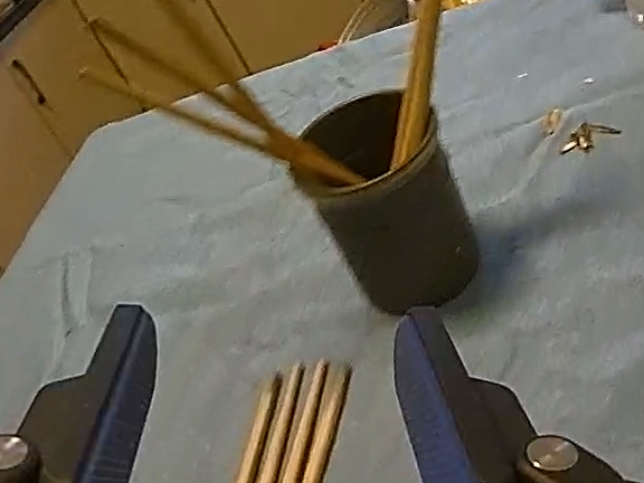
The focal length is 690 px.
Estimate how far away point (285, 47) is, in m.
1.78
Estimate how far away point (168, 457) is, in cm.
35.9
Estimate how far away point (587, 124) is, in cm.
41.5
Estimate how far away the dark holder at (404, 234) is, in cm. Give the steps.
True span ≈ 6.9 cm
Edges: (325, 226), (455, 182)
Apparent span = √((455 - 325)² + (226 - 182)²) = 137 px
Distance = focal length · true span / apparent span = 690 · 6.9 / 137 = 34.8 cm
